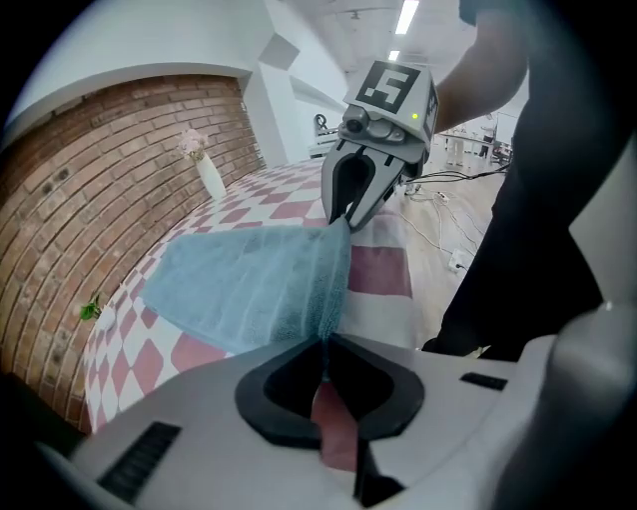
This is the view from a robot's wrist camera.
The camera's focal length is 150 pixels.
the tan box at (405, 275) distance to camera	no tan box visible
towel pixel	(248, 280)
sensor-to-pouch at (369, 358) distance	can't see any pouch
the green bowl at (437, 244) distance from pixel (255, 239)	no green bowl visible
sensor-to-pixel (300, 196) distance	13.5 in
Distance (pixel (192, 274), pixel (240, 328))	5.3 in
